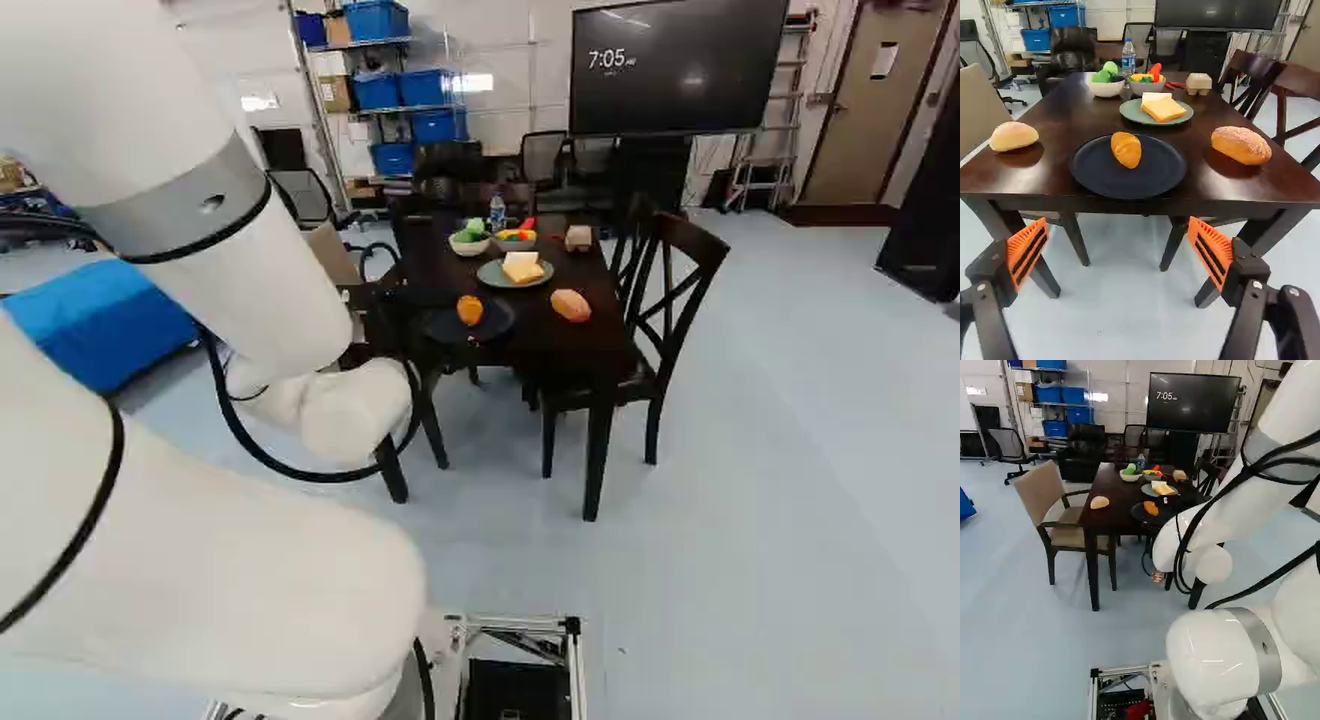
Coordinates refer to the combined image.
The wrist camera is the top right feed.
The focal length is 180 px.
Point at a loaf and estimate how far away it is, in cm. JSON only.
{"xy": [1241, 145], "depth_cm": 39.4}
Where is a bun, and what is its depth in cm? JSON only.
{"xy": [1013, 137], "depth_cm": 43.5}
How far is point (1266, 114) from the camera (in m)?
2.28
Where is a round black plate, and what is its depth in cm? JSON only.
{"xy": [1092, 171], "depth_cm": 38.5}
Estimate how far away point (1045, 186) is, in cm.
35.9
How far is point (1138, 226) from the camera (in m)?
1.12
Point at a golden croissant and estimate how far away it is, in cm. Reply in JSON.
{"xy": [1126, 150], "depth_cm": 38.5}
